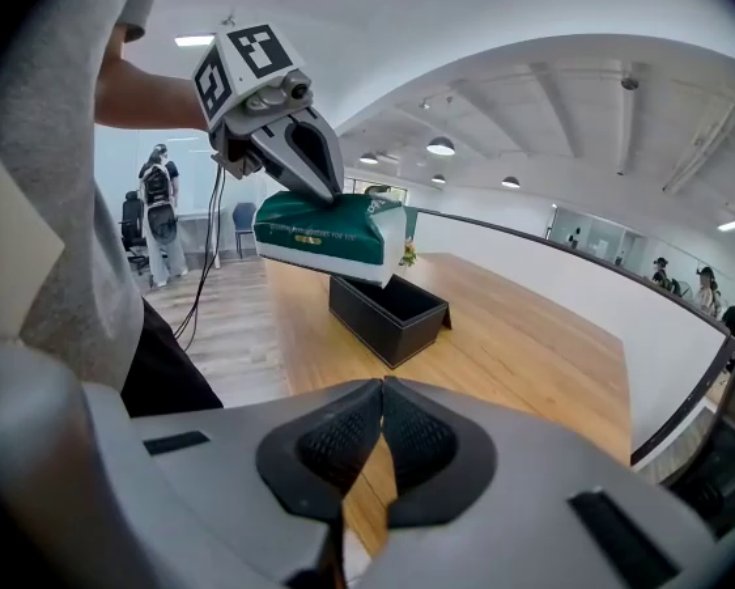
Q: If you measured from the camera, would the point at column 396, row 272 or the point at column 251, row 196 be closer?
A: It looks like the point at column 396, row 272 is nearer.
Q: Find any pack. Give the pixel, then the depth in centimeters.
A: column 330, row 233, 17.1 centimetres
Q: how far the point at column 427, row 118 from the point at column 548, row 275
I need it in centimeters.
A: Around 493.4 centimetres, point to point.
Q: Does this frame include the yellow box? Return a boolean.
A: false
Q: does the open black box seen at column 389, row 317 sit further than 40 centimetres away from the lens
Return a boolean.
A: false
